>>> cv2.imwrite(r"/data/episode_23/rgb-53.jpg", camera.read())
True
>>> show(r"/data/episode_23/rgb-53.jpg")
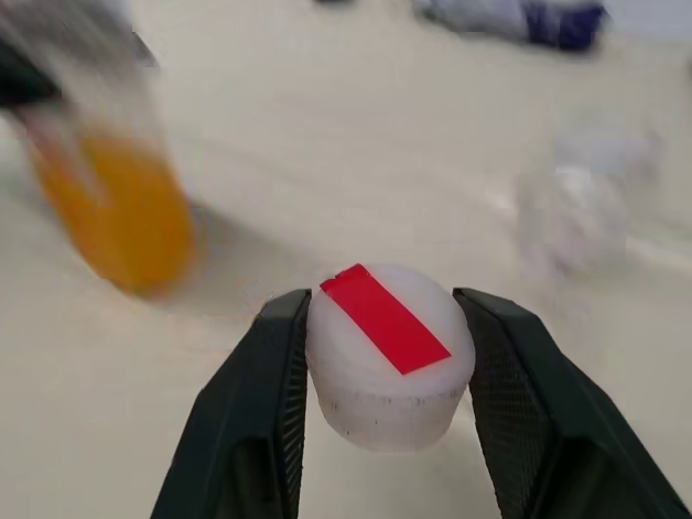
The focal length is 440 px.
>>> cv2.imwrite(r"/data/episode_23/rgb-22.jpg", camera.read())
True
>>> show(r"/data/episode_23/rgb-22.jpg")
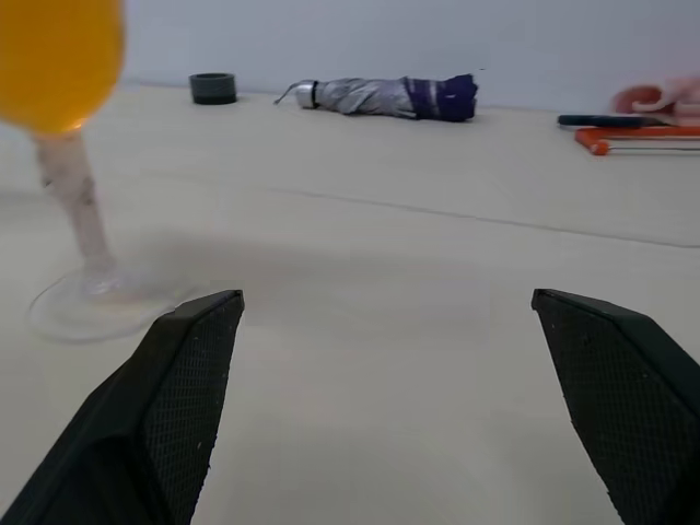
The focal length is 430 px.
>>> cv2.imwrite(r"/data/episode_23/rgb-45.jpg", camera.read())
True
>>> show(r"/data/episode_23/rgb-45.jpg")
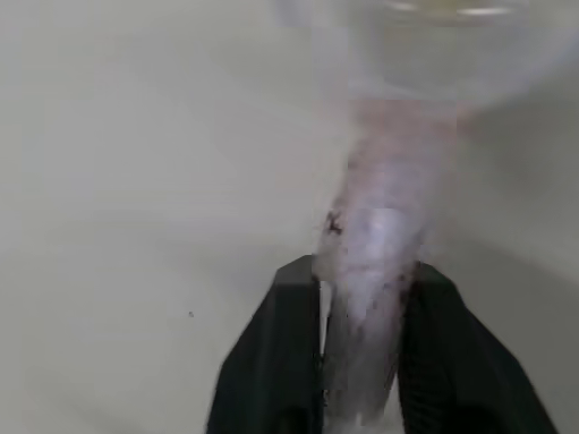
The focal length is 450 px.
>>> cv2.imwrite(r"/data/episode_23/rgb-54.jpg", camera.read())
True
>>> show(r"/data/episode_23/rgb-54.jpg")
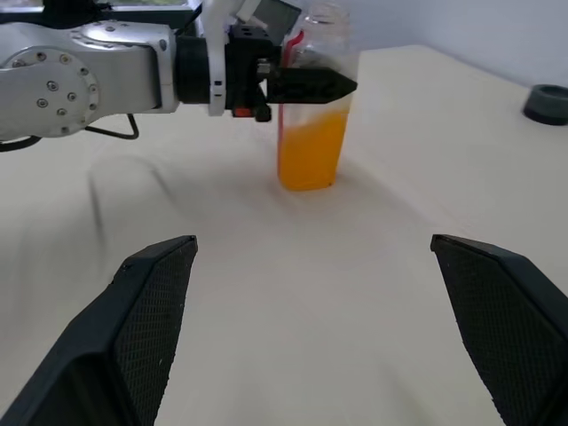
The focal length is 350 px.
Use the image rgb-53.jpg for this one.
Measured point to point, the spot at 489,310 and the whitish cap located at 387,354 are 21 mm apart.
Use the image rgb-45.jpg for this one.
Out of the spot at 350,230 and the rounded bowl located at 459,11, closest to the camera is the spot at 350,230.
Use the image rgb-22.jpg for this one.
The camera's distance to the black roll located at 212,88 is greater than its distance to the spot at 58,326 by 421 mm.
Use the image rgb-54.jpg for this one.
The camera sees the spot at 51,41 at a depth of 218 mm.
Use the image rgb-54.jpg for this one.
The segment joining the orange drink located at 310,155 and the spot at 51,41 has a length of 210 mm.
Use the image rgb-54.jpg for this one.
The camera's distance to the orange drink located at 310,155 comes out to 326 mm.
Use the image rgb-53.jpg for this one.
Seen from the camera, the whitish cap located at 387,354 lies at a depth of 78 mm.
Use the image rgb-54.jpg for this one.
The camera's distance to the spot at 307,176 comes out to 340 mm.
